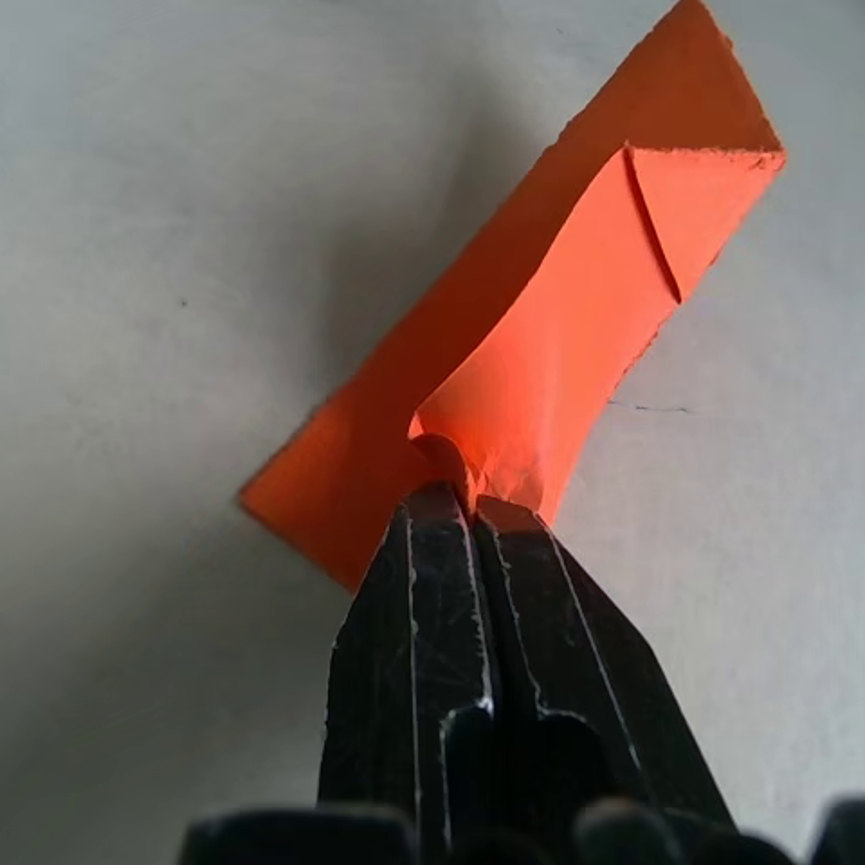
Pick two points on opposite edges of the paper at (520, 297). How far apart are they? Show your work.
True size ≈ 3.7 cm
Endpoints: (466, 249), (617, 383)
Apparent size = √((617 - 466)² + (383 - 249)²) = 202 px
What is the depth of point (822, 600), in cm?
13.1
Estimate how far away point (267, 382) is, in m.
0.106
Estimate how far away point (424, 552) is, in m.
0.076
